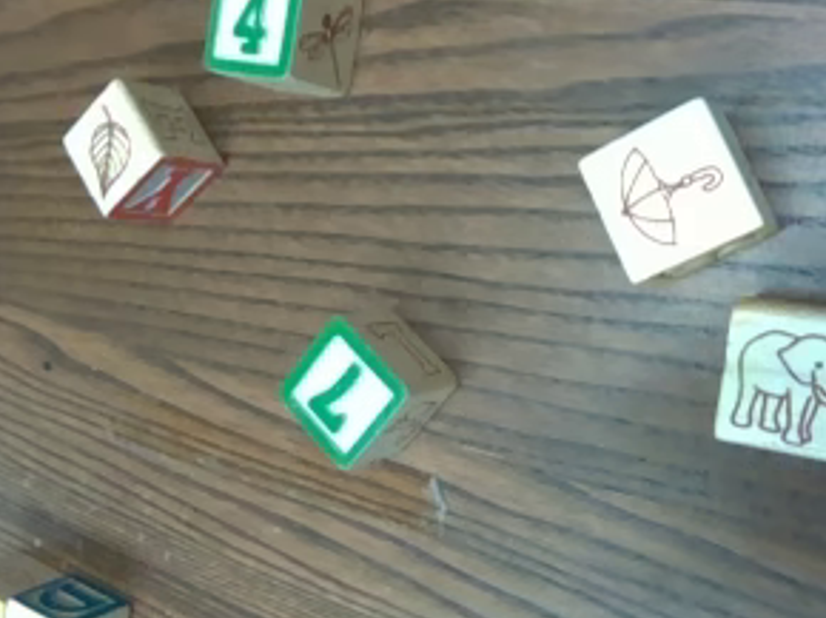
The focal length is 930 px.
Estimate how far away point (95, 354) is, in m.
0.324
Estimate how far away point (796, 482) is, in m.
0.213
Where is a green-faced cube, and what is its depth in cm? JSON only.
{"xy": [283, 32], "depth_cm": 24.0}
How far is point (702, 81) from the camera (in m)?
0.218
